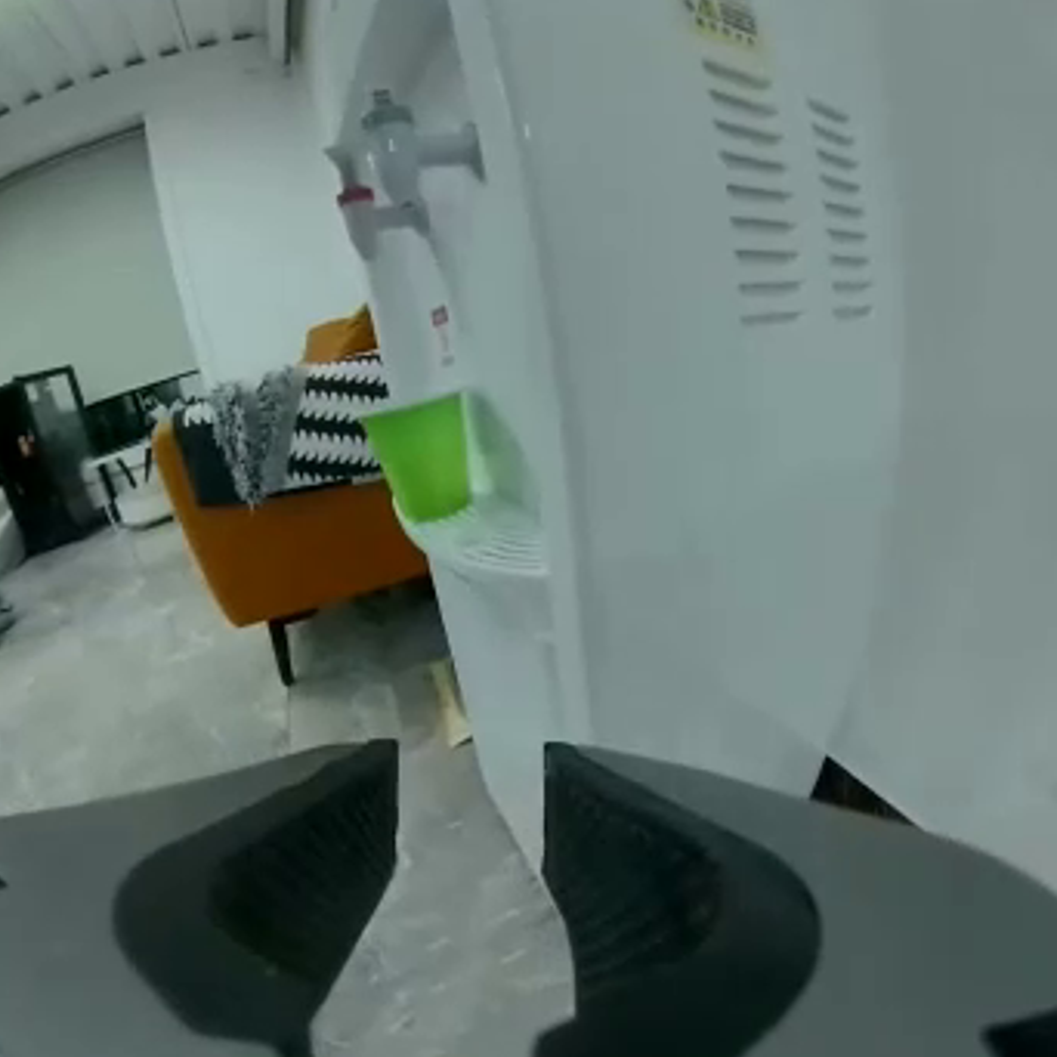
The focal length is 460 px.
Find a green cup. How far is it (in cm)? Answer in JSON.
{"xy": [421, 440], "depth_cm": 26.6}
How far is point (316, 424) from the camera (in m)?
0.704
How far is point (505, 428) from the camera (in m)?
0.264
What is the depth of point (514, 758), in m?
0.380
